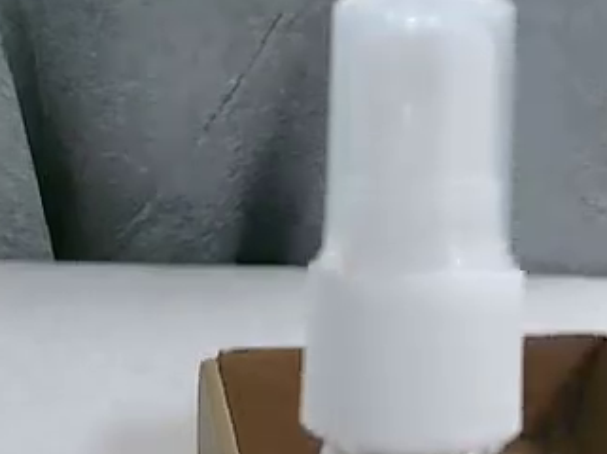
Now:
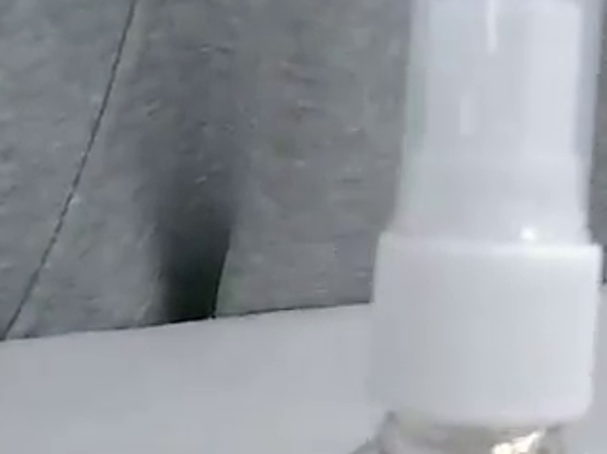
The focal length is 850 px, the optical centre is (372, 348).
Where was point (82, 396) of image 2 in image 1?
[116, 328]
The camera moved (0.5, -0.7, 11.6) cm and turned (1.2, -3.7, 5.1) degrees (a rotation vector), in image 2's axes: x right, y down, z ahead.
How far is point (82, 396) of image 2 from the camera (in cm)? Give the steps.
Same point in image 1: (116, 328)
Lens distortion: small
Corrected for the turn = (116, 328) rotated by (-1.2, 3.7, -5.1) degrees = (175, 366)
Disparity in x = 175 − 82 = 93 px
Pixels from centre = 175 − 372 = -197 px
Depth = (focal length × move right − pixels from centre × move ahead) / disparity = (850 × 0.5 − (-197) × 11.6) / 93 = (425 − (-2285.2)) / 93 = 2710.2 / 93 = 29.1 cm
